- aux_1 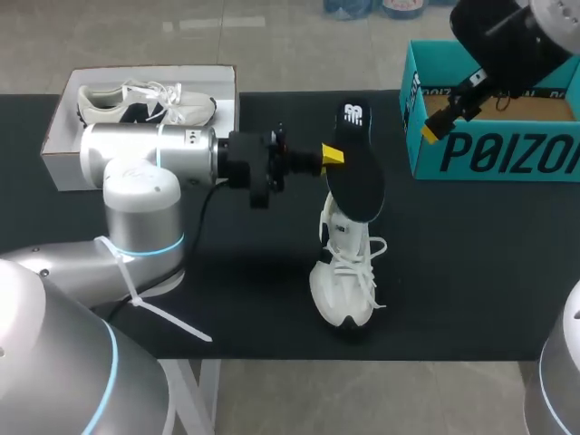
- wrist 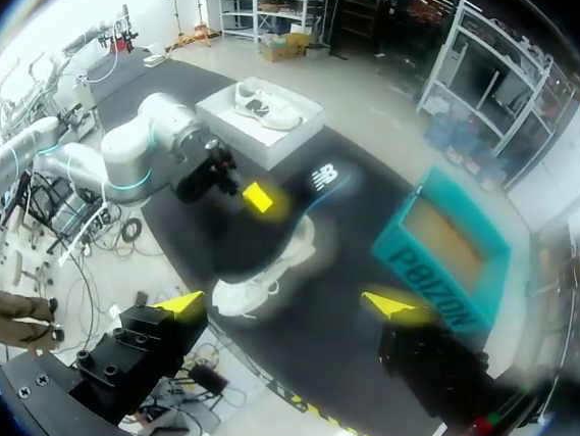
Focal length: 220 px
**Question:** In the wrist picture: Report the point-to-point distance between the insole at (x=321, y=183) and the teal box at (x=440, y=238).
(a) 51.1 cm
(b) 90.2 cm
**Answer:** a

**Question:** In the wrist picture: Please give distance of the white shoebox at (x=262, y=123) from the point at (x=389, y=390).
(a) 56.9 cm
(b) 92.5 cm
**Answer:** b

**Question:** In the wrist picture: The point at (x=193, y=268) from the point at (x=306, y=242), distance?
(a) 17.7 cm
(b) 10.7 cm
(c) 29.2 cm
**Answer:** c

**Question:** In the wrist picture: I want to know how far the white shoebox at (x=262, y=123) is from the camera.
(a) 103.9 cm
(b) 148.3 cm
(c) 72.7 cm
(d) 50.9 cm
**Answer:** c

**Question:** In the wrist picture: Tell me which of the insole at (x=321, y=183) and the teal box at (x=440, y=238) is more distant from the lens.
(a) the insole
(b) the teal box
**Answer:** b

